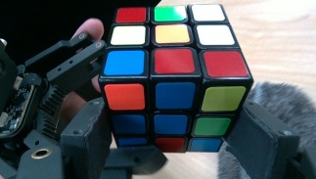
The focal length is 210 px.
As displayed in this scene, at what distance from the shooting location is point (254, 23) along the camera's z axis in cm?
33.8

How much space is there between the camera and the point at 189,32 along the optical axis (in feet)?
0.288

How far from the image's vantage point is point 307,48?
0.262 metres

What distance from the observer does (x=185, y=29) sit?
3.50 inches

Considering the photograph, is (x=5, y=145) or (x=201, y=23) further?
(x=5, y=145)

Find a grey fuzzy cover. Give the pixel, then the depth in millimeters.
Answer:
(288, 108), 169 millimeters

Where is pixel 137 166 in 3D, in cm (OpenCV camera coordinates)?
(-1.0, 3.7, 10.0)

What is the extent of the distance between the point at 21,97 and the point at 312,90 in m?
0.267

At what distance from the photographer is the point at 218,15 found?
3.78 inches

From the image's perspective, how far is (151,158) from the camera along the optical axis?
0.331ft

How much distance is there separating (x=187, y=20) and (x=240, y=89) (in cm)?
3.8

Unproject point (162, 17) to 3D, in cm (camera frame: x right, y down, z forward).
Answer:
(0.2, -3.1, 9.4)

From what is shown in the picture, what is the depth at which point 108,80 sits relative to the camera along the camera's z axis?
7.2 centimetres

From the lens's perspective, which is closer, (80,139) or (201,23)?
(80,139)

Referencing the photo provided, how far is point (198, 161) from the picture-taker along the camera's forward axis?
23.5 centimetres

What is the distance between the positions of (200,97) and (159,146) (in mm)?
36

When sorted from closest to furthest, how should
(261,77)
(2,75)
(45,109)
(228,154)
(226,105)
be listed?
(226,105), (2,75), (45,109), (228,154), (261,77)

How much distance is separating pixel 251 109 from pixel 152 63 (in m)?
0.042
